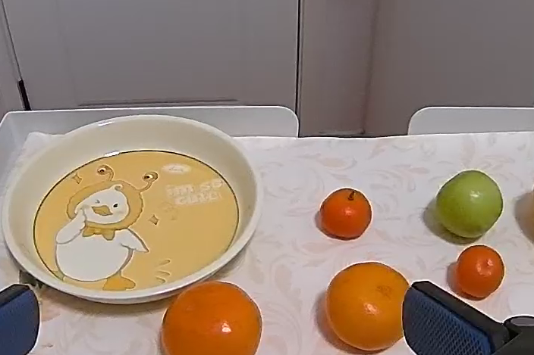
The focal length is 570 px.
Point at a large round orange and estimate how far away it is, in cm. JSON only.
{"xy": [213, 324], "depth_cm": 31.9}
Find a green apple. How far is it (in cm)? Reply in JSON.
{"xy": [470, 197], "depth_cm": 39.2}
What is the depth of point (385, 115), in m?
1.314
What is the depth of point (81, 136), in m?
0.489
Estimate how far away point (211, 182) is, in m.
0.471
